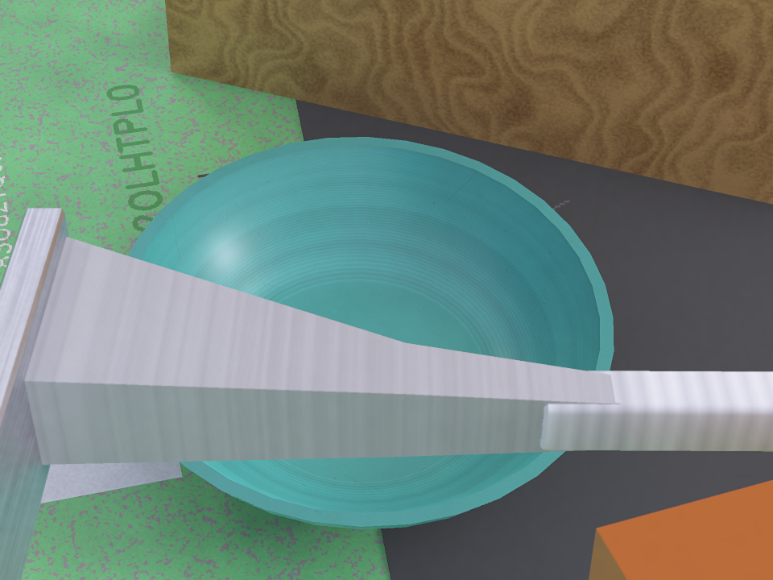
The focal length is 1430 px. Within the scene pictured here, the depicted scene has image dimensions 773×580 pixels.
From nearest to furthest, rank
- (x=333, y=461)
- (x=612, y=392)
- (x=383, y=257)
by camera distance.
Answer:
(x=612, y=392) → (x=333, y=461) → (x=383, y=257)

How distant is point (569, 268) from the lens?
33.0cm

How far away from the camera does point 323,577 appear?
0.30 metres

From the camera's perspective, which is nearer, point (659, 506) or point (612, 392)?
point (612, 392)

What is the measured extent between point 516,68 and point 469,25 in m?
0.02

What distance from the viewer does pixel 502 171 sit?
1.262ft

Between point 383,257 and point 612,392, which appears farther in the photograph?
point 383,257

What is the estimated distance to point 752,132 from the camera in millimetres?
366

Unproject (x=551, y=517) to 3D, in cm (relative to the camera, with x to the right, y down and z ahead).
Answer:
(3.6, 5.0, 31.5)

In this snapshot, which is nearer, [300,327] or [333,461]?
[300,327]

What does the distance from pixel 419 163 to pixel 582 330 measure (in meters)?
0.06

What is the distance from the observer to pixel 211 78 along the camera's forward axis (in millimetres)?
402

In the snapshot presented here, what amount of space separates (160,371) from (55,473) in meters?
0.14

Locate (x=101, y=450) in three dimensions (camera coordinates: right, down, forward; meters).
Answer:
(-0.039, 0.022, 0.197)

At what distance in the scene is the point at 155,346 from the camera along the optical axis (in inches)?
7.67

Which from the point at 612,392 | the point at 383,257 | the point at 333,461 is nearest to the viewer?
the point at 612,392

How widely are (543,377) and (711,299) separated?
17.6 cm

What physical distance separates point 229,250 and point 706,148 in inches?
5.04

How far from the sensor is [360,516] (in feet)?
0.92

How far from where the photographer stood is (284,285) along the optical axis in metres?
0.35

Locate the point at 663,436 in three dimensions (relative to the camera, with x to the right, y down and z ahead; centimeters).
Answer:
(3.7, 2.0, 19.3)

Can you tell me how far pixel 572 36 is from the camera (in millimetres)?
359

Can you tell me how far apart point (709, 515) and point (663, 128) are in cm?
21.9
